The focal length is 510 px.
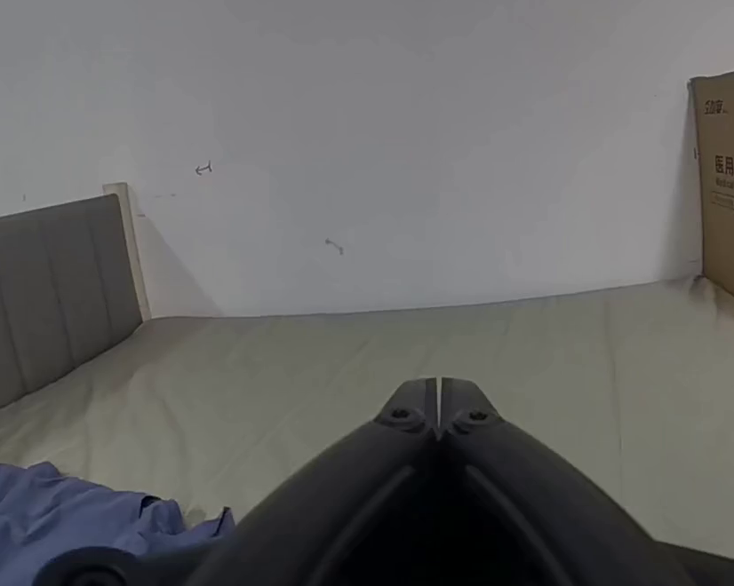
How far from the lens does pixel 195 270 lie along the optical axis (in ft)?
4.437

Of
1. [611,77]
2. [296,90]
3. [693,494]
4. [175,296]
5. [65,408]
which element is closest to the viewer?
[693,494]

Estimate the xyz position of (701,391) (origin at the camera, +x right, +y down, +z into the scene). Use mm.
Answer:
(477, 173, 634)

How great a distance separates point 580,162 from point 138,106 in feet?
3.847

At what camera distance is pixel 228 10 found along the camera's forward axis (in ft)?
3.684

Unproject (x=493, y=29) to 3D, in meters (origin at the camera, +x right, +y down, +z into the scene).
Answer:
(0.285, -0.599, 1.018)

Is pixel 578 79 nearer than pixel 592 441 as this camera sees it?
No

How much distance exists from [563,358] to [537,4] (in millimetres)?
793

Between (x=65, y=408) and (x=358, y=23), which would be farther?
(x=358, y=23)

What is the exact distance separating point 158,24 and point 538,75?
101.4 cm

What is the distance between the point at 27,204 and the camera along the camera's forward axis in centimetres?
141.5

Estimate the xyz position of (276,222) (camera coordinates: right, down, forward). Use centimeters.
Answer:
(-23.0, -17.2, 126.5)

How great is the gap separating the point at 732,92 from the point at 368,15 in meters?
0.850

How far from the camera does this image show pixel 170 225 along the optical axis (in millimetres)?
1330

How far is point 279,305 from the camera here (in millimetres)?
1331

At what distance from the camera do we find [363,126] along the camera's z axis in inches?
45.25

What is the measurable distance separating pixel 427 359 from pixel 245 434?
364 millimetres

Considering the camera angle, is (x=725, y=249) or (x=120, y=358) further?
(x=120, y=358)

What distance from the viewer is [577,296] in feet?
3.653

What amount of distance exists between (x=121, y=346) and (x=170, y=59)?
747 mm

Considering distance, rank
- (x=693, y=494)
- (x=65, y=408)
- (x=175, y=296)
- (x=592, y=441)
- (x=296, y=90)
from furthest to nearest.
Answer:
(x=175, y=296)
(x=296, y=90)
(x=65, y=408)
(x=592, y=441)
(x=693, y=494)

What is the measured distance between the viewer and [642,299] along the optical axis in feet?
3.337

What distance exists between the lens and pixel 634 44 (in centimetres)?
96.0
